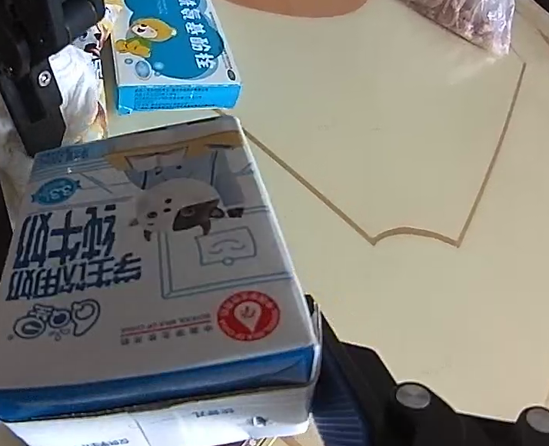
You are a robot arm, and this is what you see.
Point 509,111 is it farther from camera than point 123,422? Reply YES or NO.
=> YES
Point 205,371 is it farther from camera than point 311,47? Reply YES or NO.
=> NO
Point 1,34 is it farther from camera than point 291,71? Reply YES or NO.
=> NO
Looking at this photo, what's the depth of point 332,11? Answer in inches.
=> 13.0 inches
